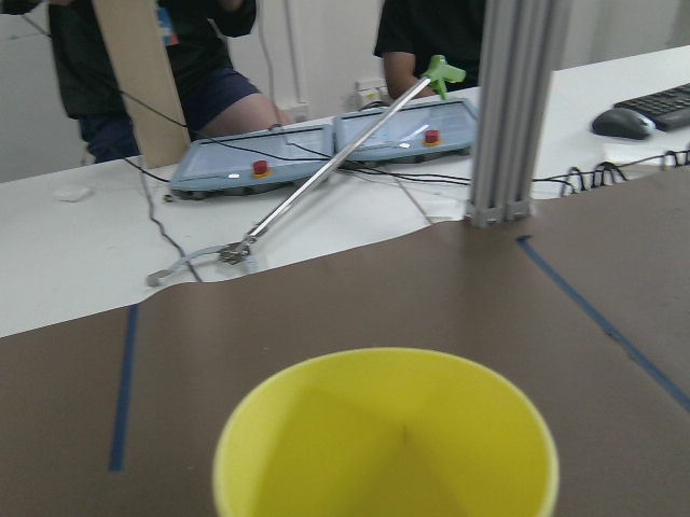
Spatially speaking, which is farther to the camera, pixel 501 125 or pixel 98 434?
pixel 501 125

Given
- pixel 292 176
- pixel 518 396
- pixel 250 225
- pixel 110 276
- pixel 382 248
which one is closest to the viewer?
pixel 518 396

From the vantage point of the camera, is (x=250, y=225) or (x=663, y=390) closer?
(x=663, y=390)

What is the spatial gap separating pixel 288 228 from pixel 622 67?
2.660ft

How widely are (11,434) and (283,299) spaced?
0.245 meters

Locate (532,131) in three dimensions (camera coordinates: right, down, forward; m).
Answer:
(0.191, -0.133, 0.514)

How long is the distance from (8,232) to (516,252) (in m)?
0.752

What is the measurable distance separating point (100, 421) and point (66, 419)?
3.0 centimetres

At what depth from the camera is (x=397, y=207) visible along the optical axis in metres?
0.705

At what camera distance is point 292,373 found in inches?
9.01

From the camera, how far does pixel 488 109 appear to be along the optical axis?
0.501 meters

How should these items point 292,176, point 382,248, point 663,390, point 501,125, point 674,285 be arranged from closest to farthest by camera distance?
point 663,390 < point 674,285 < point 501,125 < point 382,248 < point 292,176

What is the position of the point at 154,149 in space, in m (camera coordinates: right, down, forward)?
(-0.341, -0.201, 0.896)

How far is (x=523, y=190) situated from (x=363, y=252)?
0.616 feet

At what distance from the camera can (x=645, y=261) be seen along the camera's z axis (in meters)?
0.486

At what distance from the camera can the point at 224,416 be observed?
0.388 meters

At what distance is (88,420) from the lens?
1.297ft

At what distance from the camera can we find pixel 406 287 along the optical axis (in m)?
0.490

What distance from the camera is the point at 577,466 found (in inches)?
12.89

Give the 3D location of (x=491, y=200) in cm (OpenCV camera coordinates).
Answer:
(16.0, -6.7, 55.2)

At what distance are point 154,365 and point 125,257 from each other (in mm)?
305

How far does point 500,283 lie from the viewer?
0.479m

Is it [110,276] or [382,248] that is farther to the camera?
[110,276]
